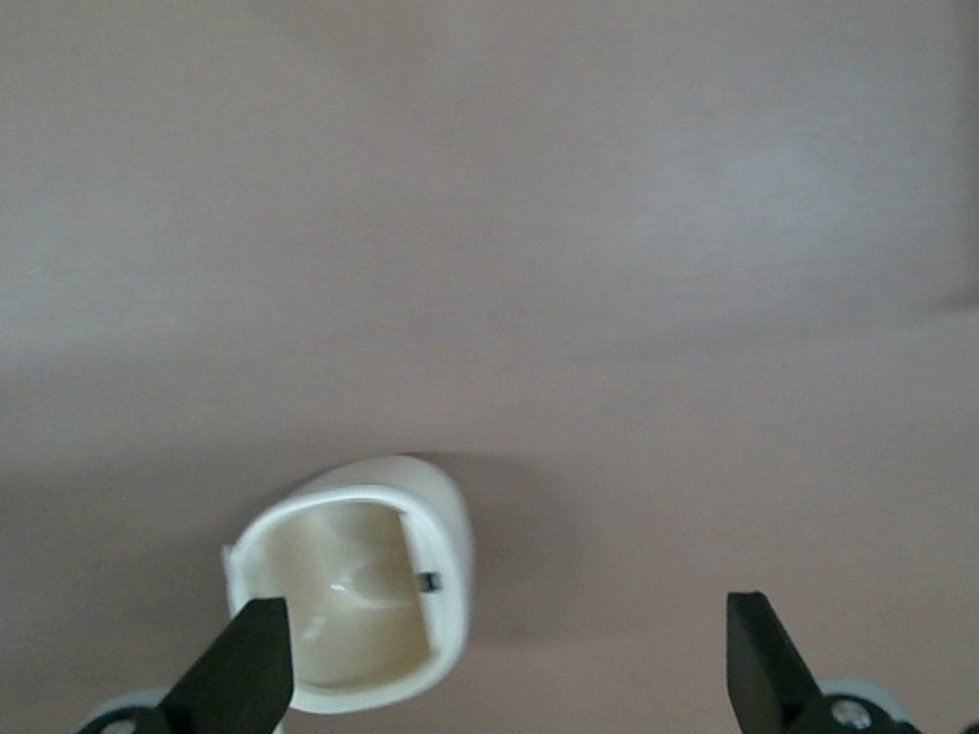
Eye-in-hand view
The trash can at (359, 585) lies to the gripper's left.
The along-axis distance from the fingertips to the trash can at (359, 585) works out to 313mm.
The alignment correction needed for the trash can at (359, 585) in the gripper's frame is 126mm to the left and 155mm down.
